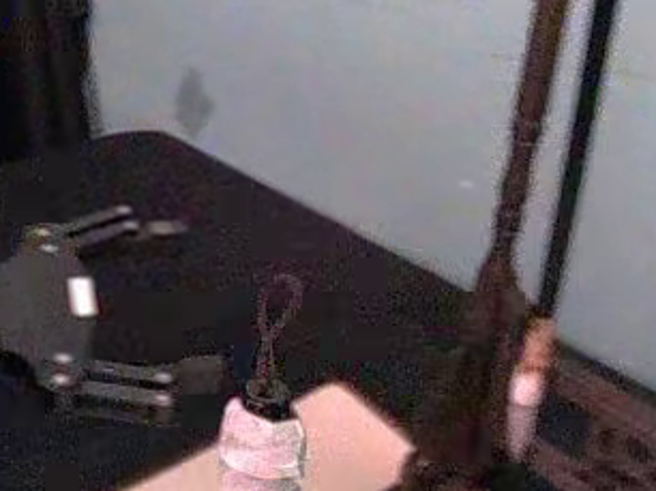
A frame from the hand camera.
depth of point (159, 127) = 34.3 inches
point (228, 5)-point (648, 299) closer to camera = point (648, 299)
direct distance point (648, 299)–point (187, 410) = 10.8 inches
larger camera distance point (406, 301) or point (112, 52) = point (112, 52)
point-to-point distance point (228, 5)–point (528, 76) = 17.6 inches
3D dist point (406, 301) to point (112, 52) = 18.9 inches
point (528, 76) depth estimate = 12.9 inches
